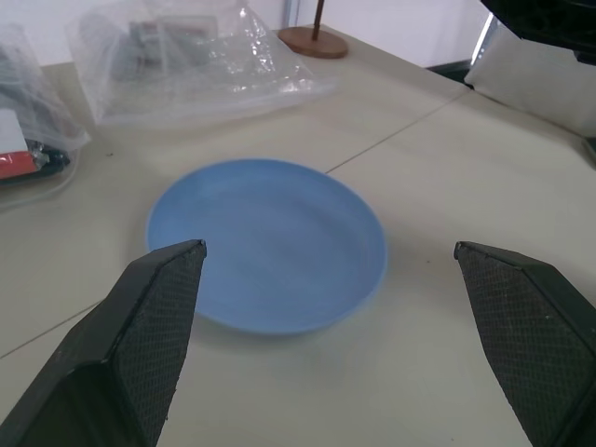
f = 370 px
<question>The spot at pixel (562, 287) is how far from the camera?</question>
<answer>0.070 meters</answer>
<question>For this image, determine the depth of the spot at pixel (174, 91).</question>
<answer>0.457 meters</answer>
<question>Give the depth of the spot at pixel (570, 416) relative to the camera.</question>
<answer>0.061 meters</answer>
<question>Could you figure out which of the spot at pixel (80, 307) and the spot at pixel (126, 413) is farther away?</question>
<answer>The spot at pixel (80, 307)</answer>
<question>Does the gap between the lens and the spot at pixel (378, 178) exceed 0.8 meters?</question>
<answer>Nope</answer>
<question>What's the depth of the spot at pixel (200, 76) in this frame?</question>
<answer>0.482 meters</answer>
